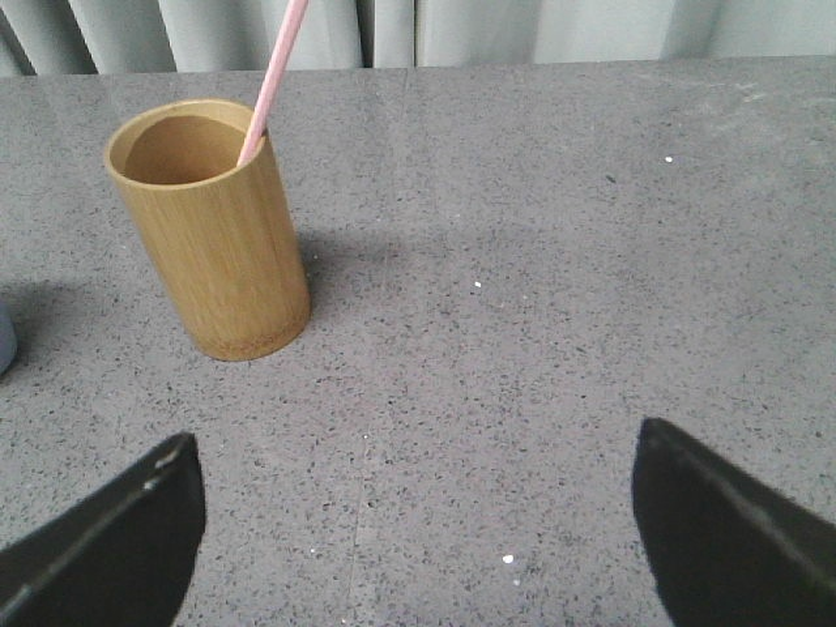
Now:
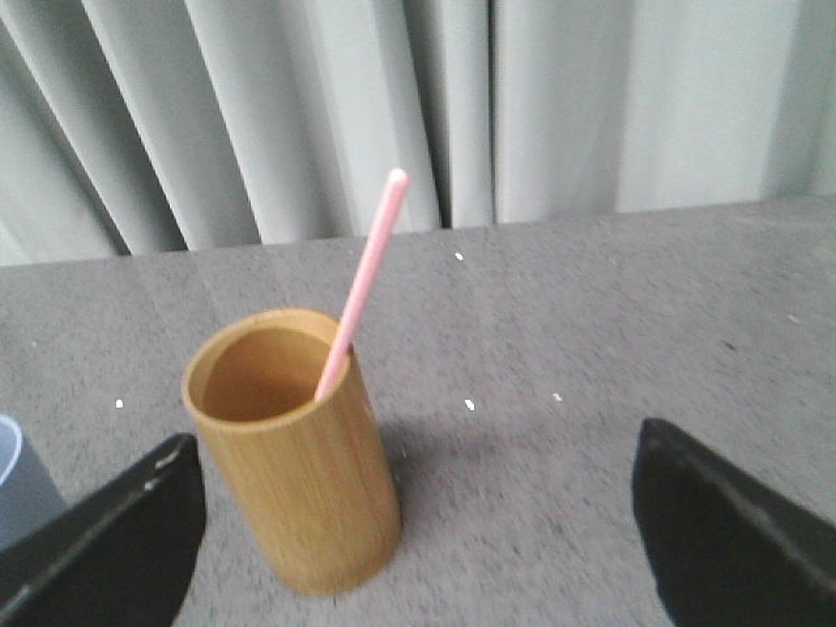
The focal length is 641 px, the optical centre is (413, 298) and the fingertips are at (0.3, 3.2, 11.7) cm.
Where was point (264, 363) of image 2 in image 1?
[182, 149]
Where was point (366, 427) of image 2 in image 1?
[280, 211]
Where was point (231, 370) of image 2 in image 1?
[151, 151]
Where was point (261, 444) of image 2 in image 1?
[181, 204]
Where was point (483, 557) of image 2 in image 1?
[380, 331]
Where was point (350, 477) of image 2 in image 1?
[264, 250]
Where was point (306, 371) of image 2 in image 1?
[223, 160]
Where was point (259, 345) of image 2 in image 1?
[176, 131]
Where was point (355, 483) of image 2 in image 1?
[269, 257]
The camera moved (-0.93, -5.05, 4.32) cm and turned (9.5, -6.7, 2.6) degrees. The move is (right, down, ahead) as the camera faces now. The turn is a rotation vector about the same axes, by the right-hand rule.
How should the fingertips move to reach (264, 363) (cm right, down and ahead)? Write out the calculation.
Match in image 1: (182, 149)
Lens distortion: small
Corrected for the turn = (182, 149) rotated by (-9.5, 6.7, -2.6) degrees = (264, 269)
Disparity in y = 269 - 363 = -94 px
Pixels from centre = 269 - 298 = -29 px
Depth = (focal length * move down - pixels from centre * move ahead) / disparity = (641 * (-5.05) - (-29) * 4.32) / (-94) = (-3237.05 - (-125.28)) / (-94) = -3111.77 / (-94) = 33.1 cm
Right of the camera = (x - centre x) * depth / focal length = (264 - 413) * 33.1 / 641 = -7.7 cm
Down from the camera = (y - centre y) * depth / focal length = (363 - 298) * 33.1 / 641 = 3.4 cm
Offset = (right, down, depth) - fingertips = (-7.7, 3.4, 33.1) - (0.3, 3.2, 11.7) = (-8.0, 0.2, 21.4) cm
Between the fingers? no
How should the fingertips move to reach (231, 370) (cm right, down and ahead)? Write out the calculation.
Match in image 1: (151, 151)
Lens distortion: small
Corrected for the turn = (151, 151) rotated by (-9.5, 6.7, -2.6) degrees = (236, 273)
Disparity in y = 273 - 370 = -97 px
Pixels from centre = 273 - 298 = -25 px
Depth = (focal length * move down - pixels from centre * move ahead) / disparity = (641 * (-5.05) - (-25) * 4.32) / (-97) = (-3237.05 - (-108)) / (-97) = -3129.05 / (-97) = 32.3 cm
Right of the camera = (x - centre x) * depth / focal length = (231 - 413) * 32.3 / 641 = -9.2 cm
Down from the camera = (y - centre y) * depth / focal length = (370 - 298) * 32.3 / 641 = 3.6 cm
Offset = (right, down, depth) - fingertips = (-9.2, 3.6, 32.3) - (0.3, 3.2, 11.7) = (-9.5, 0.4, 20.6) cm
Between the fingers? no
